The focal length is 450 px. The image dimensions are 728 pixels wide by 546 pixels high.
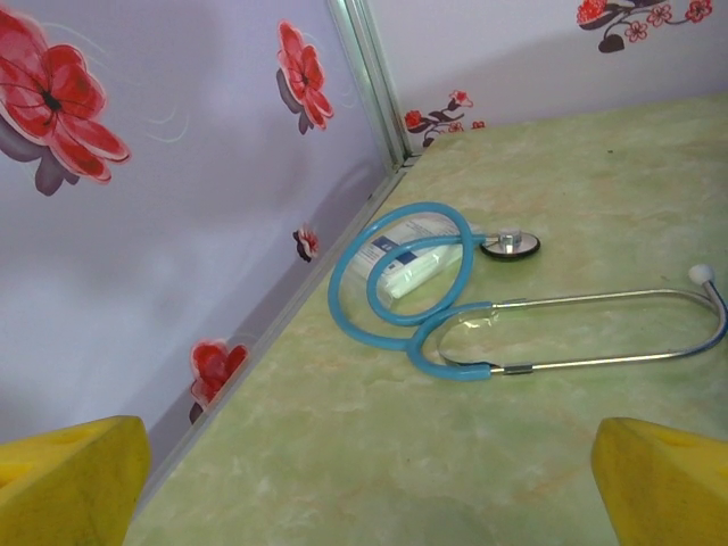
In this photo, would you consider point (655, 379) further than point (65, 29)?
No

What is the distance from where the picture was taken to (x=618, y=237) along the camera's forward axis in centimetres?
32.8

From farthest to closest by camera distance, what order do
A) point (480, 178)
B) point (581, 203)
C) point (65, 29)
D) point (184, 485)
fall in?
point (480, 178) → point (581, 203) → point (65, 29) → point (184, 485)

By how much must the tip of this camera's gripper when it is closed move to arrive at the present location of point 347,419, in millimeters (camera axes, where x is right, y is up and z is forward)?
(-12, -63, 186)

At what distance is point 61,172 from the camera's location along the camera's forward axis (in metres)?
0.306

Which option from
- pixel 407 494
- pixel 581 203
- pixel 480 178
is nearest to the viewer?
pixel 407 494

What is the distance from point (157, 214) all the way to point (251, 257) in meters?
0.108

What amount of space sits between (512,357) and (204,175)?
302 mm

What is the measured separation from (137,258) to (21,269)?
0.078 m

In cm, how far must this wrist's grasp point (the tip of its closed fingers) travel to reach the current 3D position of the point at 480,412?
17.7

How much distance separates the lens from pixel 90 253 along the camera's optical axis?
32.3cm

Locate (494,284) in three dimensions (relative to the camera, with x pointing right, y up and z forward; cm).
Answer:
(9.7, -0.9, 33.4)

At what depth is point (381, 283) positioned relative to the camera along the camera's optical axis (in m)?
0.350

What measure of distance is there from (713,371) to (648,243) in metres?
0.115

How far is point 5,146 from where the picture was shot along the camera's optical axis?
0.279 meters

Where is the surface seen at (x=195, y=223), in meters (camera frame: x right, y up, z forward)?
(-0.150, 0.044, 0.395)

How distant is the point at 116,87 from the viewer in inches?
13.21

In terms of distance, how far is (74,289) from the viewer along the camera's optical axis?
0.315 m

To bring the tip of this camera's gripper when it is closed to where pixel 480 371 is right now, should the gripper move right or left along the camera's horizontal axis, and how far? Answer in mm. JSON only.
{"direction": "right", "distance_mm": 67}

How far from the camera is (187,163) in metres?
0.387

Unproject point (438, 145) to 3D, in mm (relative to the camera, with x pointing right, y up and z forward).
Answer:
(98, 168, 588)

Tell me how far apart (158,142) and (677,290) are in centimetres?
38.9

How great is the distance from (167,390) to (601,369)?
0.328 meters

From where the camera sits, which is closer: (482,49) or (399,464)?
(399,464)

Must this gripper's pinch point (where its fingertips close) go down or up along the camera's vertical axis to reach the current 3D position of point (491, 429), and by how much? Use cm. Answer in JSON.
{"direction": "down", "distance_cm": 5.5}

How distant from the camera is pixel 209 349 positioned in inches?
16.20

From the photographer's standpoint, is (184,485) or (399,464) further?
(184,485)
